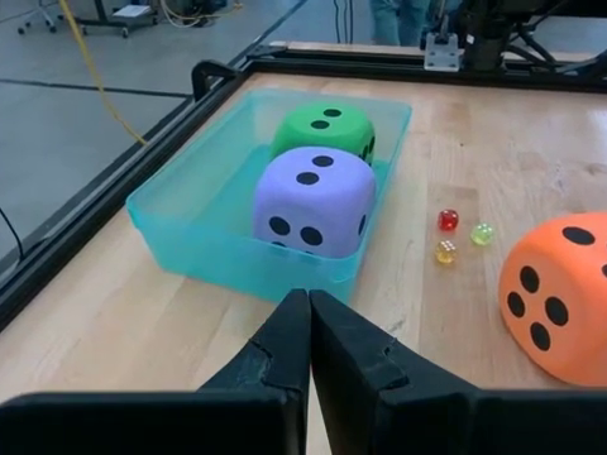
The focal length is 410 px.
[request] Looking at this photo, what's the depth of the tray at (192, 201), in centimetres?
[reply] About 38.3 centimetres
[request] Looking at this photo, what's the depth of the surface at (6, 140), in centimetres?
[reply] About 223.0 centimetres
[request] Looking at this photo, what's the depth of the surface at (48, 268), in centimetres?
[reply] About 33.0 centimetres
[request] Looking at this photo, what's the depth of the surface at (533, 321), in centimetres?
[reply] About 26.8 centimetres
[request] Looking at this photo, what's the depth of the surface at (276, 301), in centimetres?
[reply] About 31.5 centimetres
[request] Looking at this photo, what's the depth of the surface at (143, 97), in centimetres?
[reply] About 264.7 centimetres
